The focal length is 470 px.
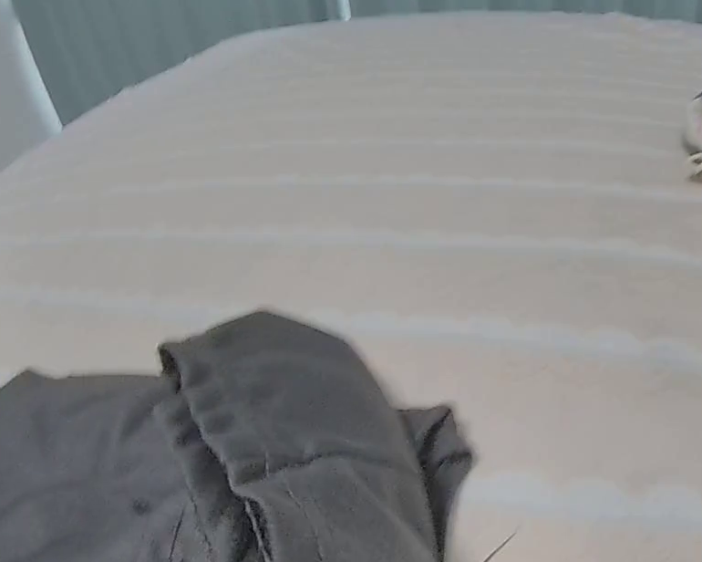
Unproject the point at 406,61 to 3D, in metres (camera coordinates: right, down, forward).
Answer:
(0.068, -0.327, 0.702)

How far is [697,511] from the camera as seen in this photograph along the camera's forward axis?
121mm

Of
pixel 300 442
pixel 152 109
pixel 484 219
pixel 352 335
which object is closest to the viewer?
pixel 300 442

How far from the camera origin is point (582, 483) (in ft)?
0.47

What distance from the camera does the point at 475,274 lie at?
0.25 metres

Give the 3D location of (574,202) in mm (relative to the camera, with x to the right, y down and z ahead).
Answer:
(144, -58, 293)

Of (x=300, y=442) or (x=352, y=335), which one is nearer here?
(x=300, y=442)

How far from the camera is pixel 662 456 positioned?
0.14 meters

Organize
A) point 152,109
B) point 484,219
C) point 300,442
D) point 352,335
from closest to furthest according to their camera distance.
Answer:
1. point 300,442
2. point 352,335
3. point 484,219
4. point 152,109

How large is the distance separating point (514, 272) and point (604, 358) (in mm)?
76

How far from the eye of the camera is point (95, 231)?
447 millimetres

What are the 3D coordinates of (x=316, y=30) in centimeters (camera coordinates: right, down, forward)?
(-10.7, -61.5, 117.4)

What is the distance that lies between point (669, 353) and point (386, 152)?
296mm

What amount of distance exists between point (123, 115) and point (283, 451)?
939mm

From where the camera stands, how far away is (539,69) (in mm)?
575

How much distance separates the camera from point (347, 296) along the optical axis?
0.868 feet

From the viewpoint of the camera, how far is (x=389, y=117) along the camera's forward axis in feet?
1.62

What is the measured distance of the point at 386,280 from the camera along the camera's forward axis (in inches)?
10.55

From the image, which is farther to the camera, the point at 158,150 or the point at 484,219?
the point at 158,150

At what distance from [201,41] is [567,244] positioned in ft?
6.22

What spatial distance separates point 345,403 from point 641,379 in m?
0.13

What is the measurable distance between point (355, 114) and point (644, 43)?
0.55 meters

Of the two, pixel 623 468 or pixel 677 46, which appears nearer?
pixel 623 468
